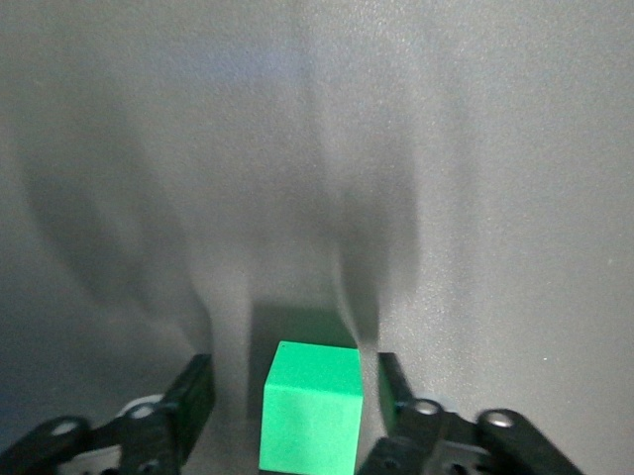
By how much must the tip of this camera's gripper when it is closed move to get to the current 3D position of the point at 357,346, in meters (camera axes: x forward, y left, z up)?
(0.001, -0.026, 0.017)

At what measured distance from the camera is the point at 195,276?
15.7 cm

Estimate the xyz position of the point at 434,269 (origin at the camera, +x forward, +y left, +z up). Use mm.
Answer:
(155, -46, -11)

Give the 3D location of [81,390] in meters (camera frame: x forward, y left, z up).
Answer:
(0.171, 0.107, -0.067)

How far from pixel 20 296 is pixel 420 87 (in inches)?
7.13

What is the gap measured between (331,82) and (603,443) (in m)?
0.202

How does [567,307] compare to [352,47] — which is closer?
[352,47]

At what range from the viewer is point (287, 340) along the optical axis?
16.4cm

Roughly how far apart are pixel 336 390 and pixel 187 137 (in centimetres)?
10.5

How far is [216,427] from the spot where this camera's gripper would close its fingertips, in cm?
4.6

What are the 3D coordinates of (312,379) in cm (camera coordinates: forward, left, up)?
(13.3, 0.3, -4.8)

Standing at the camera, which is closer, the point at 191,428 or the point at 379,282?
the point at 191,428

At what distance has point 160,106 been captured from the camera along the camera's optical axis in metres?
0.139

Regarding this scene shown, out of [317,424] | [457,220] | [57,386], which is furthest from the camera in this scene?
[57,386]

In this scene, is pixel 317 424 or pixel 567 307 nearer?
pixel 317 424

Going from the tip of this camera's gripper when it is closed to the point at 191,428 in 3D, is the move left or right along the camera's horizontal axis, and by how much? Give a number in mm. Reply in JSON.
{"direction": "left", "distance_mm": 33}

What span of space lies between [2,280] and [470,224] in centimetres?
19.2

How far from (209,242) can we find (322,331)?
0.059 meters

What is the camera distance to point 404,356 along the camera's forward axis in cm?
16.6

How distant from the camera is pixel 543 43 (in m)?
0.132

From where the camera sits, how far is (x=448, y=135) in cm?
14.1

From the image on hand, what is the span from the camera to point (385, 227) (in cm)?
15.1

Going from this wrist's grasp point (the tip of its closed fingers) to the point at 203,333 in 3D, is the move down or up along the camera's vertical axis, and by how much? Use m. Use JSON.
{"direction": "up", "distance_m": 0.023}

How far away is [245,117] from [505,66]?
0.095 metres

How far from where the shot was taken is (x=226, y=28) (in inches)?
5.19

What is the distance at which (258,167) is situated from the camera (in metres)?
0.145

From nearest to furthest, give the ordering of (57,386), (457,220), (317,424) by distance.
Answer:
(317,424)
(457,220)
(57,386)
